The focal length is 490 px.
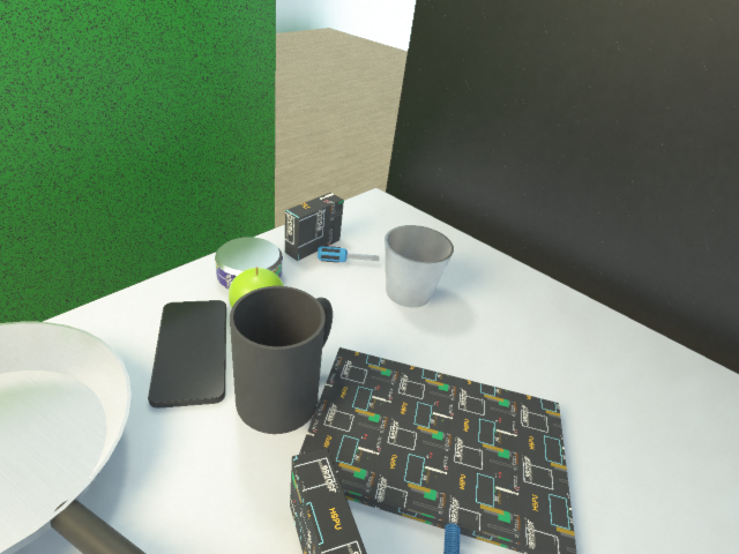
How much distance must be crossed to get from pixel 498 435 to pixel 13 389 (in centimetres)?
46.1

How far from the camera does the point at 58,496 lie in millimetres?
372

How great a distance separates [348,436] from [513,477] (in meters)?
0.147

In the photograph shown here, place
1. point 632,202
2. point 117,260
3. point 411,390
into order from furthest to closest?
point 117,260, point 632,202, point 411,390

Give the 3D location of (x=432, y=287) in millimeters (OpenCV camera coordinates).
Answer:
(76, 14, 607)

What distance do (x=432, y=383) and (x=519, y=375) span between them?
10.8 centimetres

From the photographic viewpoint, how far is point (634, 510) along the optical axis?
1.445 ft

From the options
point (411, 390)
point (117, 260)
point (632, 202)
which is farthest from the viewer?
point (117, 260)

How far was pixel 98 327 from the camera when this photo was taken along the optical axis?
52.6 centimetres

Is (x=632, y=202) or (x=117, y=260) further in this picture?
(x=117, y=260)

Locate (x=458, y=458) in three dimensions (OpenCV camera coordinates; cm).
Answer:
(7.9, 16.2, 44.3)

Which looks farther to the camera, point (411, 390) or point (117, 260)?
point (117, 260)

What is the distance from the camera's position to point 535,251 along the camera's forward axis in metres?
0.764

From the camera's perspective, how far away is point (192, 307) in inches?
22.00

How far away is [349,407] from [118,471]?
0.684ft

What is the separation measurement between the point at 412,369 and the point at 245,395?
181mm

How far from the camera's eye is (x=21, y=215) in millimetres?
728

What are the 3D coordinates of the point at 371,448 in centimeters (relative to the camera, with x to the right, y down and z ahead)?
(0.1, 15.3, 43.9)

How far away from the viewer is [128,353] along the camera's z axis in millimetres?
502

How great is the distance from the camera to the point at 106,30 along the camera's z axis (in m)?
0.698

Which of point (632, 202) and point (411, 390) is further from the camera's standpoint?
point (632, 202)

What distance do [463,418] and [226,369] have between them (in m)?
0.243

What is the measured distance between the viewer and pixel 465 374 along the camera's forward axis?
21.36 inches
